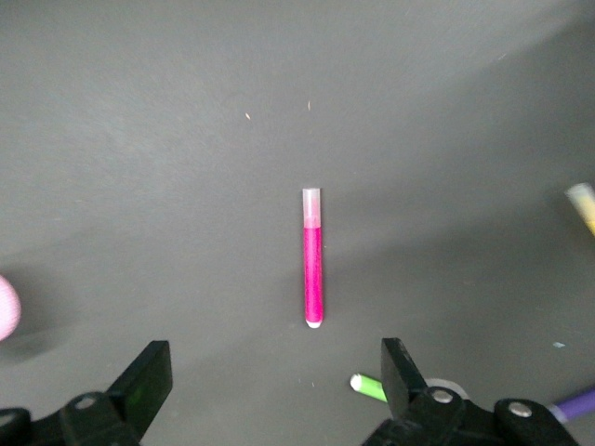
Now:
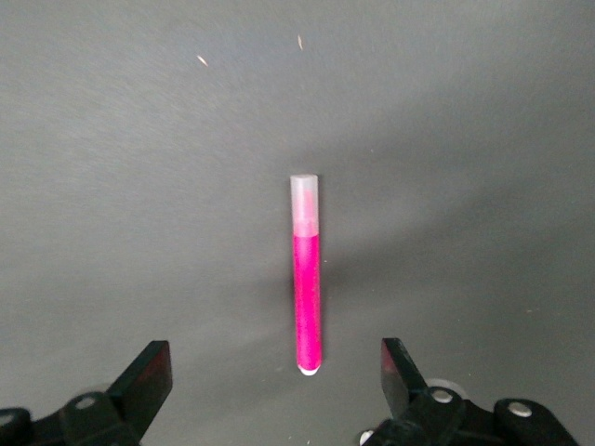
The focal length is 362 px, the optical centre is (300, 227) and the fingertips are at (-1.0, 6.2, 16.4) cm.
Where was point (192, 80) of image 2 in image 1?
[241, 128]
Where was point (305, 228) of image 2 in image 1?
[312, 222]
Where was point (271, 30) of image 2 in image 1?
[291, 98]
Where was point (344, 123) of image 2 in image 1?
[337, 155]
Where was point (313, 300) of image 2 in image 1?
[317, 272]
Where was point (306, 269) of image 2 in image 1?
[312, 250]
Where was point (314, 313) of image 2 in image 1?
[318, 281]
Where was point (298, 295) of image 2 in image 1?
[306, 269]
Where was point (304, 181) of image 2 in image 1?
[311, 192]
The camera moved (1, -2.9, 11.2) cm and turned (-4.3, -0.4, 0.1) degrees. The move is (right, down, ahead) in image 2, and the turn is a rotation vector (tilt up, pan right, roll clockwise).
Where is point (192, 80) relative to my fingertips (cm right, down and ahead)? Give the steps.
In image 1: (241, 128)
Lens distortion: small
Corrected for the turn = (241, 128) rotated by (4.3, 0.4, -0.1) degrees = (242, 98)
Parallax in x = 242 − 192 = 50 px
Pixels from centre = 242 − 300 = -58 px
Depth = (focal length × move right − pixels from centre × move ahead) ÷ parallax = (362 × 1 − (-58) × 11.2) ÷ 50 = (362 − (-649.6)) ÷ 50 = 1011.6 ÷ 50 = 20.2 cm
Right of the camera = (x − centre x) × depth ÷ focal length = (192 − 300) × 20.2 ÷ 362 = -6.0 cm
Down from the camera = (y − centre y) × depth ÷ focal length = (80 − 227) × 20.2 ÷ 362 = -8.2 cm
From the fingertips = (right, down, depth) − fingertips = (-6.0, -8.2, 20.2) − (-1.0, 6.2, 16.4) = (-5.0, -14.4, 3.8) cm
Is that point where the fingertips would close? no
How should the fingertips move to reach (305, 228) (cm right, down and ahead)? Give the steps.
In image 1: (312, 222)
Lens distortion: small
Corrected for the turn = (312, 222) rotated by (4.3, 0.4, -0.1) degrees = (315, 195)
Parallax in y = 195 − 228 = -33 px
Pixels from centre = 195 − 227 = -32 px
Depth = (focal length × move down − pixels from centre × move ahead) ÷ parallax = (362 × (-2.9) − (-32) × 11.2) ÷ (-33) = (-1049.8 − (-358.4)) ÷ (-33) = -691.4 ÷ (-33) = 21.0 cm
Right of the camera = (x − centre x) × depth ÷ focal length = (305 − 300) × 21.0 ÷ 362 = 0.3 cm
Down from the camera = (y − centre y) × depth ÷ focal length = (228 − 227) × 21.0 ÷ 362 = 0.1 cm
From the fingertips = (right, down, depth) − fingertips = (0.3, 0.1, 21.0) − (-1.0, 6.2, 16.4) = (1.3, -6.1, 4.6) cm
Is that point where the fingertips would close? no
